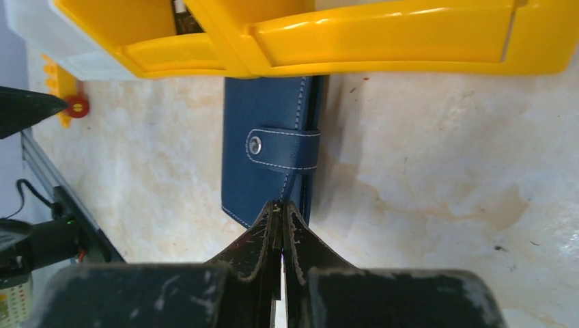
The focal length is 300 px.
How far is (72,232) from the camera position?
1.397 feet

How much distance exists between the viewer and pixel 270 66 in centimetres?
13.6

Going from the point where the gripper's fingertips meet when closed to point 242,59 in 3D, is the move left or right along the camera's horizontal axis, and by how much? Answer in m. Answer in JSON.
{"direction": "left", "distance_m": 0.019}

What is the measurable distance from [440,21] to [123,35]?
0.198 m

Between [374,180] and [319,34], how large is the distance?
0.078 metres

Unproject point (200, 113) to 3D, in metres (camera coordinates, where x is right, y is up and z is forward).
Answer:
(-0.071, 0.042, 0.233)

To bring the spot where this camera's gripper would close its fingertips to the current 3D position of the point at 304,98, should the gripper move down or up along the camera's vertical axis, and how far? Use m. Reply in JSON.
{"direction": "up", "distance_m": 0.052}

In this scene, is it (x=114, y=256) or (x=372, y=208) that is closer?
(x=372, y=208)

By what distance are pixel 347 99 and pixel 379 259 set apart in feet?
0.287

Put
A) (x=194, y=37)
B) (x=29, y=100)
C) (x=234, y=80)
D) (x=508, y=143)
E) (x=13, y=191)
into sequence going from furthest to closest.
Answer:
(x=13, y=191) > (x=29, y=100) > (x=234, y=80) > (x=194, y=37) > (x=508, y=143)

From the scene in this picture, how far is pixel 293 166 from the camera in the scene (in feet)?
0.472

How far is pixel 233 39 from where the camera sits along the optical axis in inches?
5.09

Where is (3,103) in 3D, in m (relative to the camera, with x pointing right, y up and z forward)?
(-0.195, 0.043, 0.199)

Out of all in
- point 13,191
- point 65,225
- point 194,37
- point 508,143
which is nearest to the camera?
point 508,143

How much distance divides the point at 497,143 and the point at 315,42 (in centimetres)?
8.4

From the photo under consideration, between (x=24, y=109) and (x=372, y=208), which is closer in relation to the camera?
(x=372, y=208)

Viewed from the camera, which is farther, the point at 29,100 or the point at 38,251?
the point at 38,251

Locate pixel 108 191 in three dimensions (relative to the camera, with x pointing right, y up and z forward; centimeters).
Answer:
(-23.0, -3.3, 37.3)

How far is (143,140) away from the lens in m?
0.297

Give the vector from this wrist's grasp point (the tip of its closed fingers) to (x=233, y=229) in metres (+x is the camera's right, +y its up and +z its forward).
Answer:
(-0.040, -0.029, 0.082)

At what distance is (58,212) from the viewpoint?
1.569 feet

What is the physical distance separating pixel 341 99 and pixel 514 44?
0.084m

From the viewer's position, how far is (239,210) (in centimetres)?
18.4

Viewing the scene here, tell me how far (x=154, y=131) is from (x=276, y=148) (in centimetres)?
18.0

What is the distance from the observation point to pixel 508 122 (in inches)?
4.55

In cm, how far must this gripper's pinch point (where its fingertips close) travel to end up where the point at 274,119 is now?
4.5

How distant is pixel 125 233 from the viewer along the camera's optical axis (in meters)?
0.362
